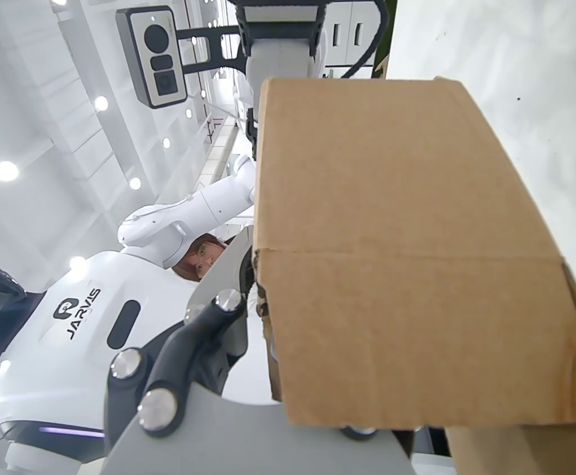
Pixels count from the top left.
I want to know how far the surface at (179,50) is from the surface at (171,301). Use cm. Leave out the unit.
33.3
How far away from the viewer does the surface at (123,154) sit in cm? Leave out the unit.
412.2
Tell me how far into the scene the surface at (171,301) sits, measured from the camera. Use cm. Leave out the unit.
40.1
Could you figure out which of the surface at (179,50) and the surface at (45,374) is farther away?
surface at (45,374)
